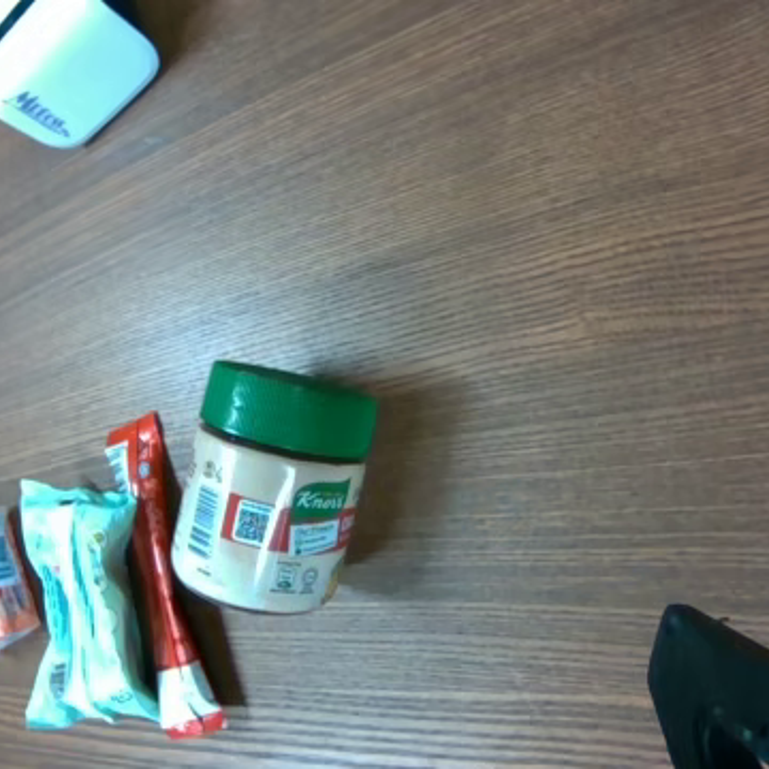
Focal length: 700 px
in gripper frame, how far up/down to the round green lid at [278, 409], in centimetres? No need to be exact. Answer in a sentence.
For the arm to point straight at the round green lid at [278, 409], its up/down shift in the end effector's frame is 4 centimetres down.
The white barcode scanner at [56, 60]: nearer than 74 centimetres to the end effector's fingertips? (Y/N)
Y
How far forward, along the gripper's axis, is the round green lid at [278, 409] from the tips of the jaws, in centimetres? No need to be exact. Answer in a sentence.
The gripper's remaining advance to be level with the round green lid at [278, 409] is 14 centimetres.
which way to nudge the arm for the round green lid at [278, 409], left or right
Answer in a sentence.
To bring the tool in line with the round green lid at [278, 409], nudge it left.
